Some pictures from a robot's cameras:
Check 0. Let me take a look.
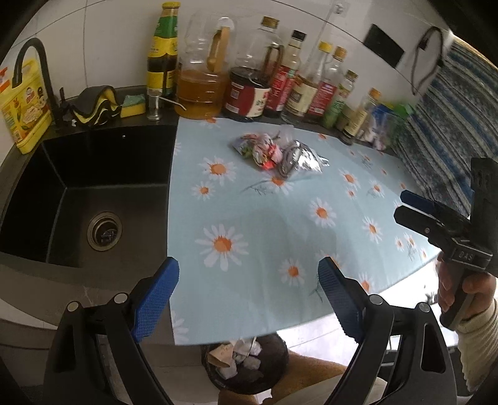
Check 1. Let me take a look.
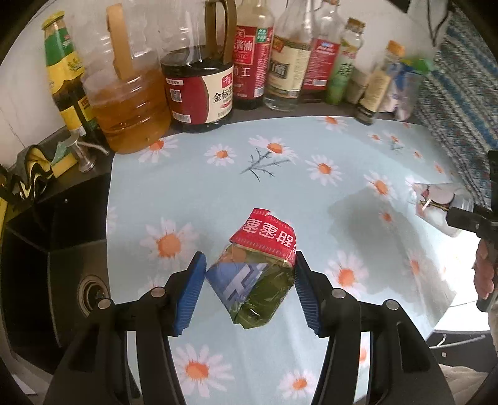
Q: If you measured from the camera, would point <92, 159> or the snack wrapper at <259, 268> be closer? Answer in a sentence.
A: The snack wrapper at <259, 268> is nearer the lens.
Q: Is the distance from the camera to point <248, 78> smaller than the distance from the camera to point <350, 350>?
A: no
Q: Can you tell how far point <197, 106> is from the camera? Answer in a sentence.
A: Point <197, 106> sits about 224 mm away.
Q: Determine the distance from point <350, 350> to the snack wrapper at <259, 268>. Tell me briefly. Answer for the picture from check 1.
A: Looks like 66 mm.
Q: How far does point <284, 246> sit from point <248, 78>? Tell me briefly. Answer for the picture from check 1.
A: 258 mm or so.
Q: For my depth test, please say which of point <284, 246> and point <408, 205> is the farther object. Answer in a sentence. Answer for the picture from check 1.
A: The more distant is point <408, 205>.
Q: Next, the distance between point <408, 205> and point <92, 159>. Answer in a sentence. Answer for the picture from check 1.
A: The distance is about 525 mm.
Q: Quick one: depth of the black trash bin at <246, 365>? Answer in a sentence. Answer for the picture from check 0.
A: I'd estimate 471 mm.
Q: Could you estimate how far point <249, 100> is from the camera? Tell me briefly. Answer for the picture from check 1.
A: Estimated at 282 mm.
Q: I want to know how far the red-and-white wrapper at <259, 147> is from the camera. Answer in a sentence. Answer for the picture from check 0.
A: It's about 316 mm away.
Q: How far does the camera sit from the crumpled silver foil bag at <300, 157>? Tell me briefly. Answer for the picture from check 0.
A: Roughly 315 mm.
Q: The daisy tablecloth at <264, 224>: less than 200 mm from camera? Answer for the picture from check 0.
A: no
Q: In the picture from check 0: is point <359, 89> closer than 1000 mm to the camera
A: yes
